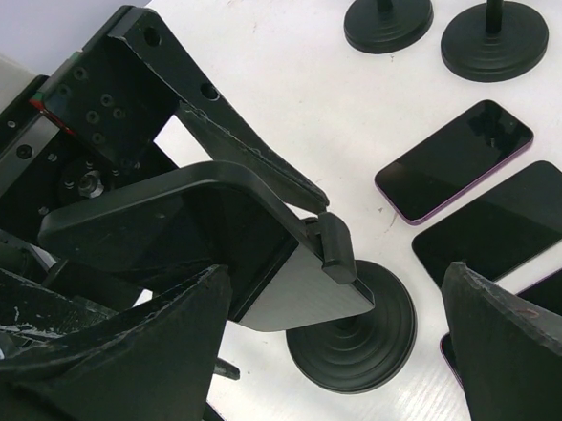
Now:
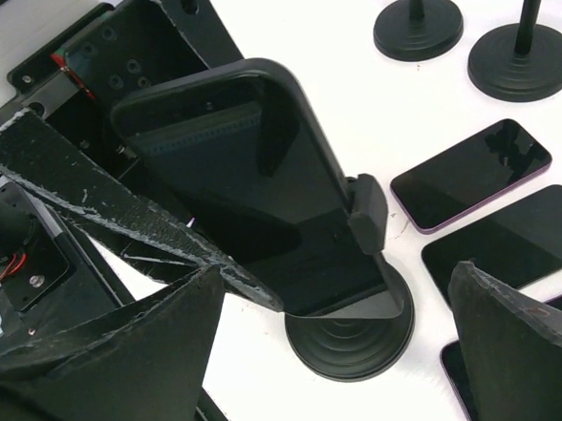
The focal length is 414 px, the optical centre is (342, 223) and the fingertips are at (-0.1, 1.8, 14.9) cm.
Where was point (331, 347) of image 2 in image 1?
[334, 360]
